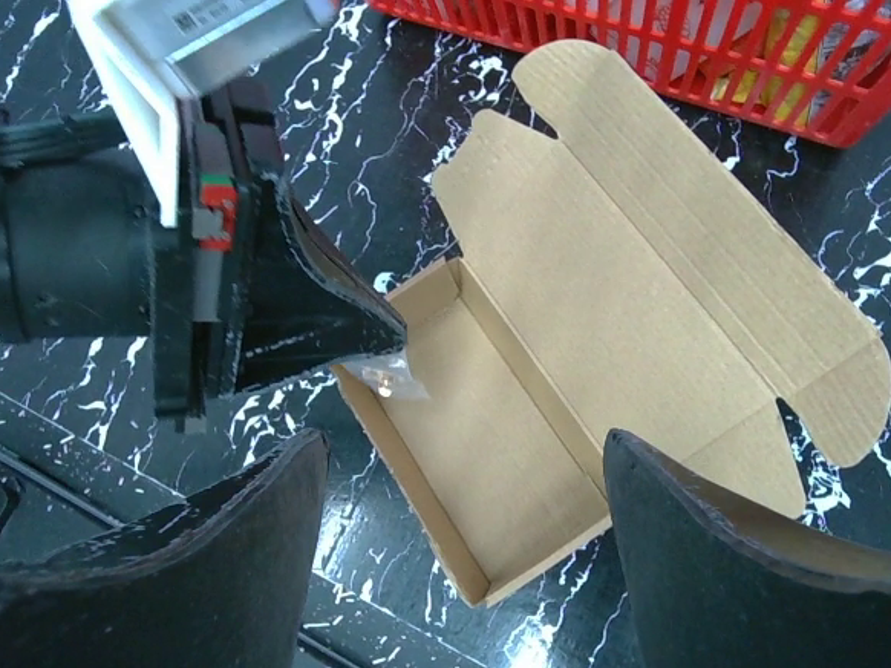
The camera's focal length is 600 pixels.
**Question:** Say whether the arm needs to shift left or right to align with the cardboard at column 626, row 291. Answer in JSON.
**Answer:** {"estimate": "right"}

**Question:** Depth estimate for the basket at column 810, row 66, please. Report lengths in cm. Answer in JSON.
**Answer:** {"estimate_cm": 33.9}

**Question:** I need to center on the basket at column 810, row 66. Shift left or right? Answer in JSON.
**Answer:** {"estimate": "right"}

